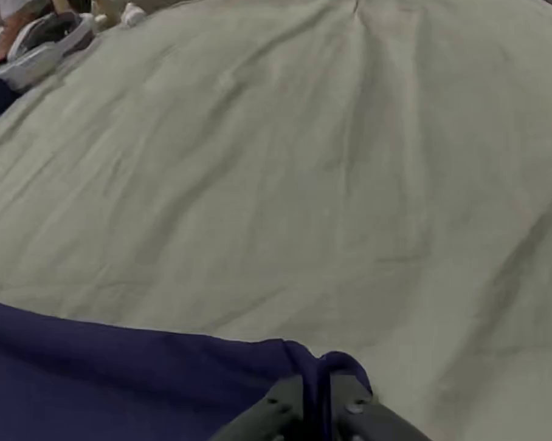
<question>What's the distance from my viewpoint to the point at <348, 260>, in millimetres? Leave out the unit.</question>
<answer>154</answer>
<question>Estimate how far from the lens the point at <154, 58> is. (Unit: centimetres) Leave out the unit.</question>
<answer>41.3</answer>
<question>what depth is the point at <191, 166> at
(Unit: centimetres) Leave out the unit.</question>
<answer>22.5</answer>
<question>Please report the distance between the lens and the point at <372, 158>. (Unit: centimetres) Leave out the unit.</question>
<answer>19.5</answer>
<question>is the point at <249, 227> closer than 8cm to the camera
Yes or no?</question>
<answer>No.</answer>
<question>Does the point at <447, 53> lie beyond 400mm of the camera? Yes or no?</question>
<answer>No.</answer>
